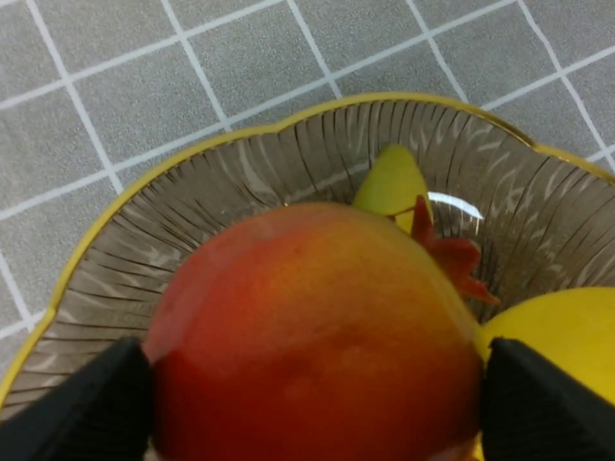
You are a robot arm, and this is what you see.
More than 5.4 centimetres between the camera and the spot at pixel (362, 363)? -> Yes
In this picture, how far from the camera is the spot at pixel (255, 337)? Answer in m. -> Approx. 0.098 metres
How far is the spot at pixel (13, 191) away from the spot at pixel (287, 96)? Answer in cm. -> Approx. 11.5 centimetres
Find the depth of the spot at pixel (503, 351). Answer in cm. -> Approx. 10.7 centimetres
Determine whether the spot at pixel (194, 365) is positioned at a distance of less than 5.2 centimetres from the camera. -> No
